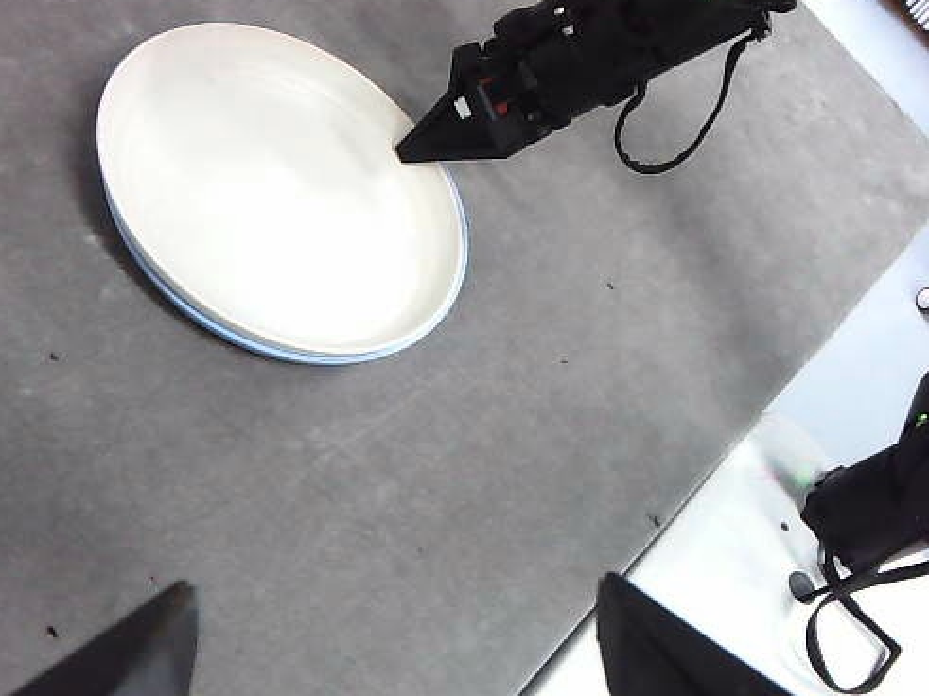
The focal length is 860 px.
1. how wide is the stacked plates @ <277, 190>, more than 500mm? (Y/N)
N
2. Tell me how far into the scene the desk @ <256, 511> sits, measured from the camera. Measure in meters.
Depth: 0.396m.
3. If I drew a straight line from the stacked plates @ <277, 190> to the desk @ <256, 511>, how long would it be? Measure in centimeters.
About 18.9cm.
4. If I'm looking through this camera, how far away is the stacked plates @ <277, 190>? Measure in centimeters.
About 48.0cm from the camera.
